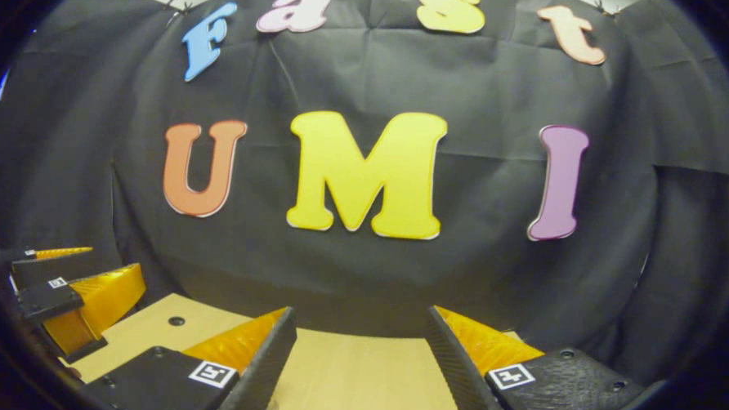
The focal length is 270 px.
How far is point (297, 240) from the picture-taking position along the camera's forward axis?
0.59 m

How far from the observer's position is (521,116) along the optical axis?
0.52 metres

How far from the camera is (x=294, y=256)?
591 millimetres

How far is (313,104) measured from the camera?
58.1 cm

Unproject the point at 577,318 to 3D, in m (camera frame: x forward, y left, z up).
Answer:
(0.526, -0.622, -0.361)

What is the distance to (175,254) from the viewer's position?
0.65 m

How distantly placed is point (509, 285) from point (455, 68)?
1.970 feet

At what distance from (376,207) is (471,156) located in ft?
0.78

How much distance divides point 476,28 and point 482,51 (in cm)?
7.9

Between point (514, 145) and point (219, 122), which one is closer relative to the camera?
point (514, 145)

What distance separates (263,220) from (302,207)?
0.383ft

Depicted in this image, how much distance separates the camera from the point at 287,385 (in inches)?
17.25

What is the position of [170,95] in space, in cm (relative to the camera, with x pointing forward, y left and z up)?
(65.5, 64.2, 42.6)

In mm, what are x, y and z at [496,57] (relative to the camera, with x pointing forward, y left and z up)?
(518, -326, 420)

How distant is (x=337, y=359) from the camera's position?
556 mm

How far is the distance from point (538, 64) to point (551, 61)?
52 millimetres

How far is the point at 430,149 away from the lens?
21.47 inches

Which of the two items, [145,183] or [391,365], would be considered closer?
[391,365]

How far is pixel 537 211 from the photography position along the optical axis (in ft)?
1.72

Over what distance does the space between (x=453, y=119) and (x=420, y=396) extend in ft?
2.23
